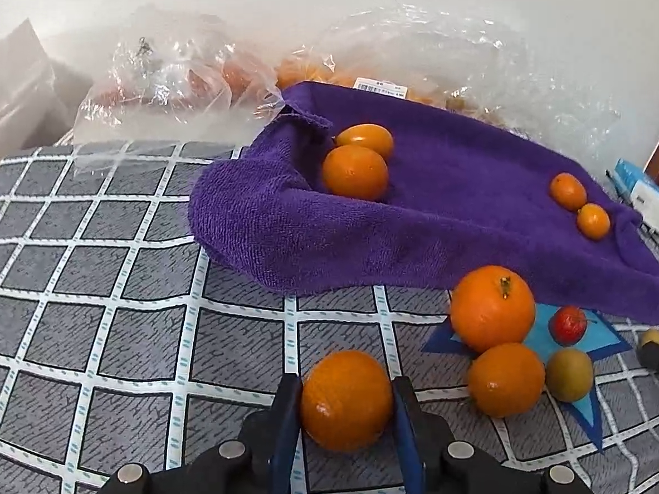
Query: Suppose one were moved onto the camera's line of sight to the other, both keeping their distances. Which of the small red fruit near (569, 323) or the mandarin near (346, 408) would be blocked?
Result: The small red fruit
Query: If a scanner read the photo column by column starting from the left, which would it reach first: the small red fruit near (569, 323) or the mandarin near (346, 408)?
Result: The mandarin
Query: Dragging both straight at the camera, does the small red fruit near (569, 323) reach it before the mandarin near (346, 408)?
Result: No
Query: Viewing this photo on a small screen that starts at the top and scrolls down, which of the mandarin near (346, 408) or the small red fruit near (569, 323) comes into view last?
Result: The mandarin
Query: Scanning the image like a line of English text, which would you come to first, the mandarin near (346, 408) or the small red fruit near (569, 323)?
Result: The mandarin
Query: If you spun the picture half a turn, which of the small red fruit near (569, 323) or the mandarin near (346, 408) would sit lower in the frame?
Result: The small red fruit
